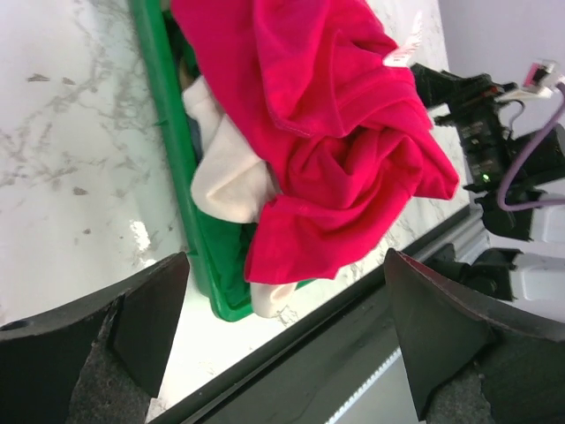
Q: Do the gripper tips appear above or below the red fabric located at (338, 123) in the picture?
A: below
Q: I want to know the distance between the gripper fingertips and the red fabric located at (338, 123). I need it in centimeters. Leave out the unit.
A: 10.7
